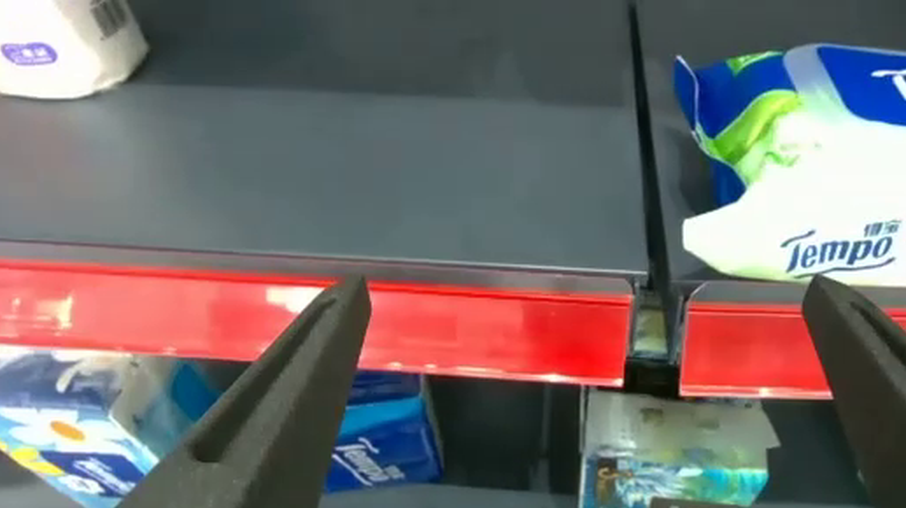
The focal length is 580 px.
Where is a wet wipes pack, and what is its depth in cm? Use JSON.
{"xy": [892, 141], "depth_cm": 20.1}
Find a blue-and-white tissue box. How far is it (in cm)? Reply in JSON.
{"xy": [51, 437], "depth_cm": 49.5}
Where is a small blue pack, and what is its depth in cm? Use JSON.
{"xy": [375, 437], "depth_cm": 56.2}
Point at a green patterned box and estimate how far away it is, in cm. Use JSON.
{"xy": [665, 491], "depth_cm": 46.7}
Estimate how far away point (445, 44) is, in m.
0.393
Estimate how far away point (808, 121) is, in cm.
20.7
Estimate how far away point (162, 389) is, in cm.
51.7
